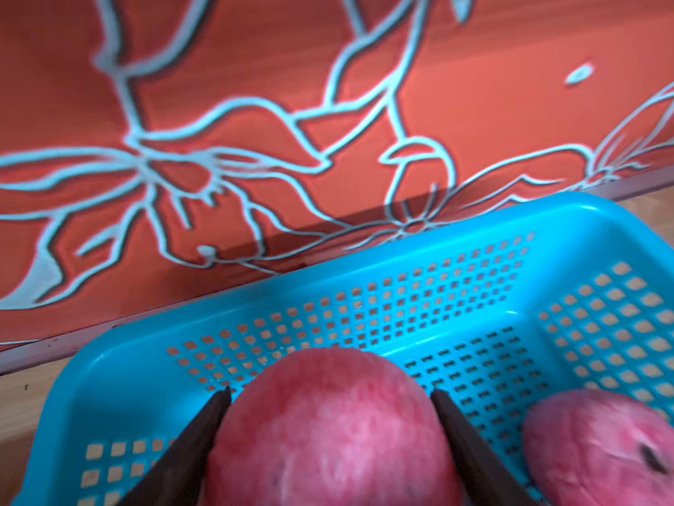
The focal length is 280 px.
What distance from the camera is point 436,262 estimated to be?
186mm

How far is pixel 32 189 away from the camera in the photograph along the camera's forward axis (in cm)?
17.0

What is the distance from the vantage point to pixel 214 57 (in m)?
0.14

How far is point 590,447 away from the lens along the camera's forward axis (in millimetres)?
157

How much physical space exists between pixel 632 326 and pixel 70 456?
0.32 meters

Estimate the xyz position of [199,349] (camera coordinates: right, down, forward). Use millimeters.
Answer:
(-85, 55, 175)

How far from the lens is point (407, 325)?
0.754 feet

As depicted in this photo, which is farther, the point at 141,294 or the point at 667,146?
the point at 667,146

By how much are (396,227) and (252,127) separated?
0.594 feet

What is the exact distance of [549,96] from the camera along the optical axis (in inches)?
9.02

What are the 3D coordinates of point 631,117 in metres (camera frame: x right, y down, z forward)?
(0.288, -0.124, 0.278)

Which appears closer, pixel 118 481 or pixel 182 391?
pixel 118 481

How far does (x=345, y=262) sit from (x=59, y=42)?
16.9cm

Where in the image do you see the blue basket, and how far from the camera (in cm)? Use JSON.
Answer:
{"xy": [404, 281], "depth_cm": 18.9}

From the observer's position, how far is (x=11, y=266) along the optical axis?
8.23 inches

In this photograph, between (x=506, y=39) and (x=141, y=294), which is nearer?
(x=506, y=39)

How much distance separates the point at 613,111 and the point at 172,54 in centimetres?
36.4

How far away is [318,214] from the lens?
10.17 inches
